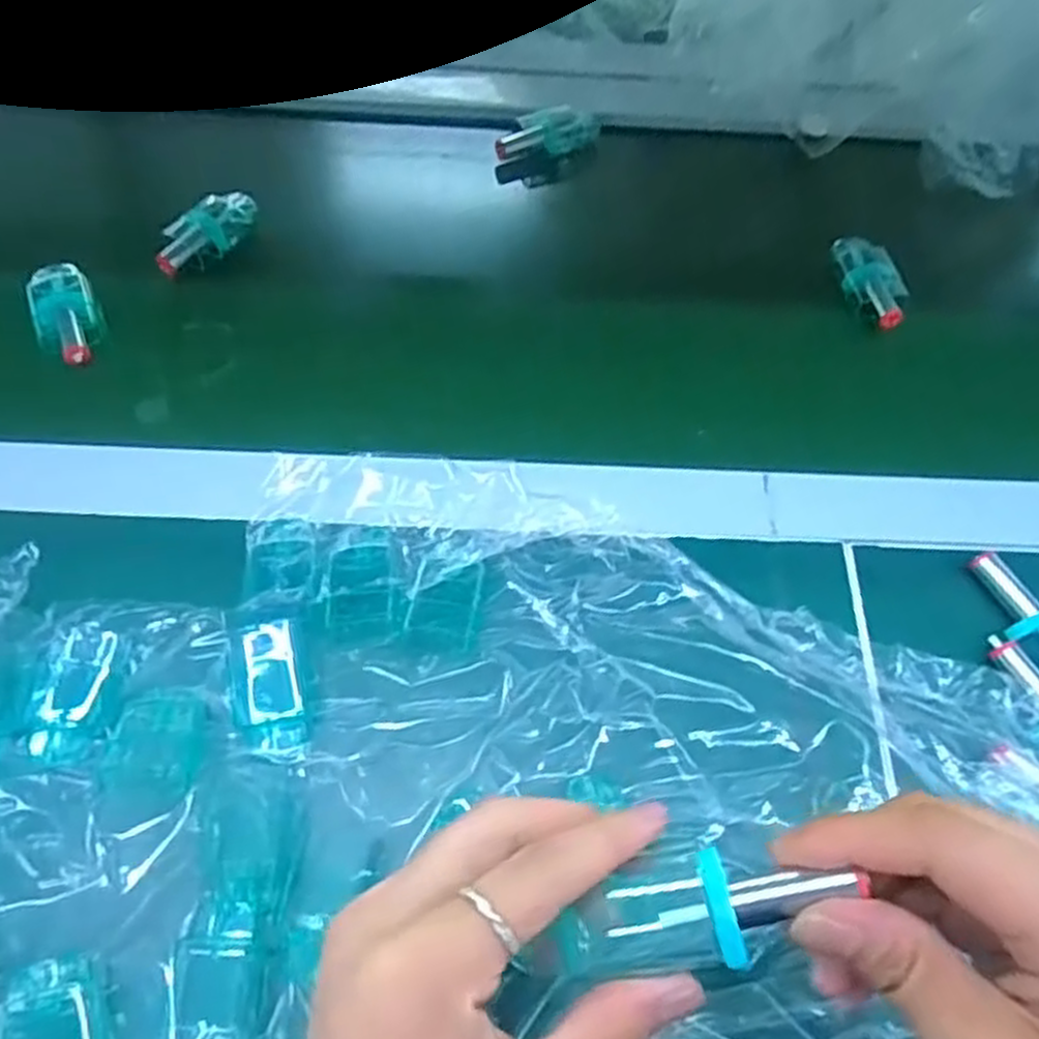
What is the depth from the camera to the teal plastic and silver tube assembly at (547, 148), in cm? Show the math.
Edge pixels: (495, 153), (600, 130)
True span across the view: about 7.8 cm
Span in the image = sqrt((600 - 495)^2 + (153 - 130)^2) = 107 px
Focal length: about 810 px
Distance from the camera = focal length * true span / span in the image = 810 * 7.8 / 107 = 59.0 cm
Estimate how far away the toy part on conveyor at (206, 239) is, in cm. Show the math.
Edge pixels: (159, 270), (254, 199)
True span across the view: about 7.5 cm
Span in the image = sqrt((254 - 159)^2 + (270 - 199)^2) = 119 px
Distance from the camera = focal length * true span / span in the image = 810 * 7.5 / 119 = 51.1 cm
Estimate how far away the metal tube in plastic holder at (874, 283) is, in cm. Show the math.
Edge pixels: (848, 236), (894, 329)
True span across the view: about 6.6 cm
Span in the image = sqrt((894 - 848)^2 + (329 - 236)^2) = 104 px
Distance from the camera = focal length * true span / span in the image = 810 * 6.6 / 104 = 51.4 cm
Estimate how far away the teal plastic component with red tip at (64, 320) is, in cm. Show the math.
Edge pixels: (49, 265), (80, 366)
True span across the view: about 6.3 cm
Span in the image = sqrt((80 - 49)^2 + (366 - 265)^2) = 106 px
Distance from the camera = focal length * true span / span in the image = 810 * 6.3 / 106 = 48.1 cm
